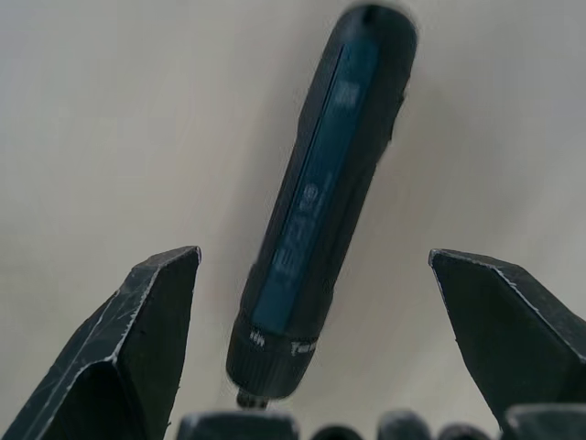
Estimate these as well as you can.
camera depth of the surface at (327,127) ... 12.8 centimeters
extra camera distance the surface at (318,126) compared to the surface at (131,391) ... 6.7 centimeters
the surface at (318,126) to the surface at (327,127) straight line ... 0.3 centimeters
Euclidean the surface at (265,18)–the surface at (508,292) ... 13.6 centimeters
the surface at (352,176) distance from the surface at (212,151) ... 6.6 centimeters
